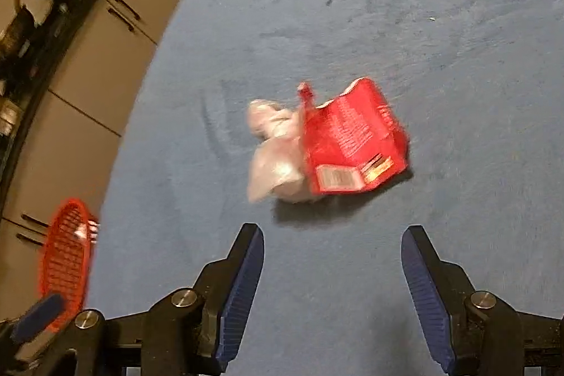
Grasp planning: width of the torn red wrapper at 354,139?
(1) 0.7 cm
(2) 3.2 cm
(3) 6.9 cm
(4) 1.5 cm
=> (3) 6.9 cm
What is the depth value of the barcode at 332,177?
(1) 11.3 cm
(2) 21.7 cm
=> (2) 21.7 cm
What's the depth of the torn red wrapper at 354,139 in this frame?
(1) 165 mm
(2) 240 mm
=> (2) 240 mm
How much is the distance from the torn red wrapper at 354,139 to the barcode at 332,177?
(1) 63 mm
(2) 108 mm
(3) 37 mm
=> (3) 37 mm
